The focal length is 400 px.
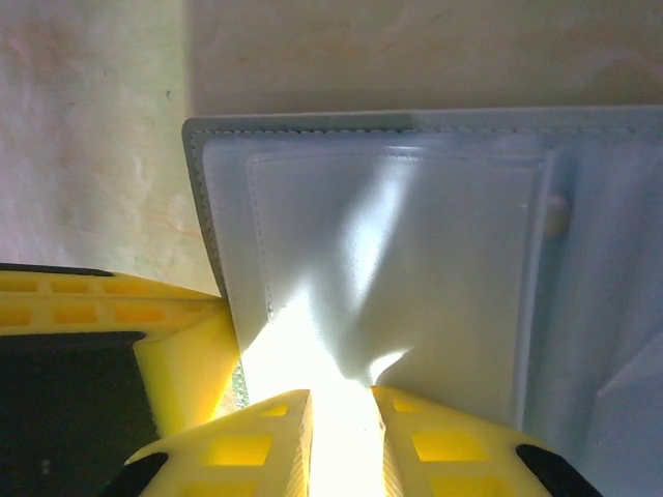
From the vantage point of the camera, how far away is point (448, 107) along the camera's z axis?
69 millimetres

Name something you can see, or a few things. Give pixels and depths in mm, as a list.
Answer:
- card holder [394, 238]: 78 mm
- small round stud [557, 212]: 62 mm

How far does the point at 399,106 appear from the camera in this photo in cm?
7.3

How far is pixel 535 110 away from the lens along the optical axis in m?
0.06

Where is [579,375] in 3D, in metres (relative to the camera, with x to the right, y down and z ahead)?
(0.042, 0.022, 0.068)

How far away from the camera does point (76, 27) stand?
118 mm

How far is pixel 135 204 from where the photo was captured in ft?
0.43

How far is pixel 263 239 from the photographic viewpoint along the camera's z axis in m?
0.10

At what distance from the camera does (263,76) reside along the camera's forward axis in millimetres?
87

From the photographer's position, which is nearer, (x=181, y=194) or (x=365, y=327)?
(x=365, y=327)

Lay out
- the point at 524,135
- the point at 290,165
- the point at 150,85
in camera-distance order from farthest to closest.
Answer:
the point at 150,85 → the point at 290,165 → the point at 524,135

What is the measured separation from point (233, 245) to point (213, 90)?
0.04 m

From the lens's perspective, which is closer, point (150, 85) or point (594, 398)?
point (594, 398)

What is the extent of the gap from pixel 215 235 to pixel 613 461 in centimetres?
9.5

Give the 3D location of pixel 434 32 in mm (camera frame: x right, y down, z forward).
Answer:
(17, -36, 66)

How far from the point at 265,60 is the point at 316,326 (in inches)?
2.40

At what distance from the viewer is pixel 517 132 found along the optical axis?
0.06 meters
